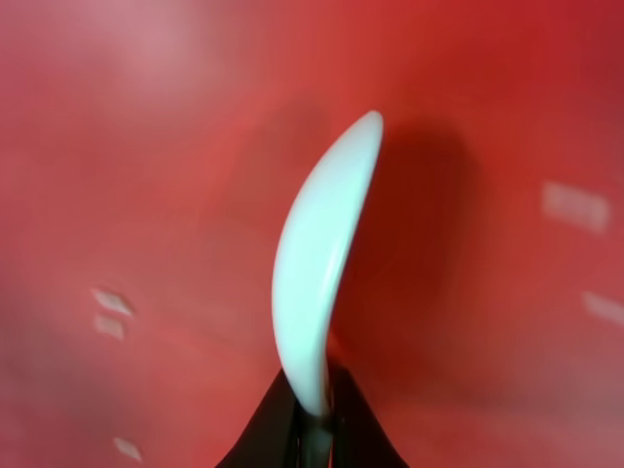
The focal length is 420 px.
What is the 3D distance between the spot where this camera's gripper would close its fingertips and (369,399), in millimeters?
15

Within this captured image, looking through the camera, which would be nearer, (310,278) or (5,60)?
(310,278)

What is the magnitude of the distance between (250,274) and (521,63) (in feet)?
0.219

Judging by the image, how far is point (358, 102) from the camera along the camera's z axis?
0.254 ft

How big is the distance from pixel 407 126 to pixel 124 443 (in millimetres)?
121

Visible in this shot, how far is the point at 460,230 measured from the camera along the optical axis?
8.1 cm

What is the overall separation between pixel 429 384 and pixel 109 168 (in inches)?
3.40

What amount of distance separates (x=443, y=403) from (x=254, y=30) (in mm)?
87

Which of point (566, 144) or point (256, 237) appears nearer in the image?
point (566, 144)

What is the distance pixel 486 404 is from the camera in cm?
9.2

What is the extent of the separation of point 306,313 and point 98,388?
8.2cm

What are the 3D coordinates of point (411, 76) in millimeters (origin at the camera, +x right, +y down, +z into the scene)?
(17, -28, 74)

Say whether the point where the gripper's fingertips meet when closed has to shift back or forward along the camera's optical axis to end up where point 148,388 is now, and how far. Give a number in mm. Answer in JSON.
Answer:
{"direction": "forward", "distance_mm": 20}

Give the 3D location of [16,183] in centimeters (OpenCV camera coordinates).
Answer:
(-7.3, -1.2, 10.3)

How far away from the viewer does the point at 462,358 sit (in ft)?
0.294

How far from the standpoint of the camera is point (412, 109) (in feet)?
0.248

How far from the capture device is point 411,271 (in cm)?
8.6

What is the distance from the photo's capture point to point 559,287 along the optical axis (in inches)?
3.14

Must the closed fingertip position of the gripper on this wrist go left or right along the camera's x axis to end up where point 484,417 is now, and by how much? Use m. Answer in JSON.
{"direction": "right", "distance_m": 0.038}

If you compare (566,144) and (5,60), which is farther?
(5,60)

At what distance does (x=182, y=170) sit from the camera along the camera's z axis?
91mm

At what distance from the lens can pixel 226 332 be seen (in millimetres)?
102

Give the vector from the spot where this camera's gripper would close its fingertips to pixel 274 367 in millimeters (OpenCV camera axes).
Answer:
(-9, -2, 7)

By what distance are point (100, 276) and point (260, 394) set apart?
50mm

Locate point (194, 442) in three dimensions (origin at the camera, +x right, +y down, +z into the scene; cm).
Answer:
(-3.3, 5.9, 11.8)
